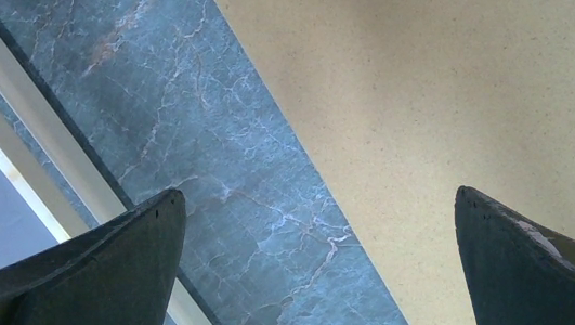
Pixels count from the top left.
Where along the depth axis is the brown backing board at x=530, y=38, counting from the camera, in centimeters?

18.2cm

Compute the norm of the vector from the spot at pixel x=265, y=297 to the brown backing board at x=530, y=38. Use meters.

0.213m

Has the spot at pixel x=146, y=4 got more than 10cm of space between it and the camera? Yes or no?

yes

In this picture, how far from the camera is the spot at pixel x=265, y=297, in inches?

11.9in

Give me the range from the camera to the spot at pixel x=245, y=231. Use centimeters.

28.1cm

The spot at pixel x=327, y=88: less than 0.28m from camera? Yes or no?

yes

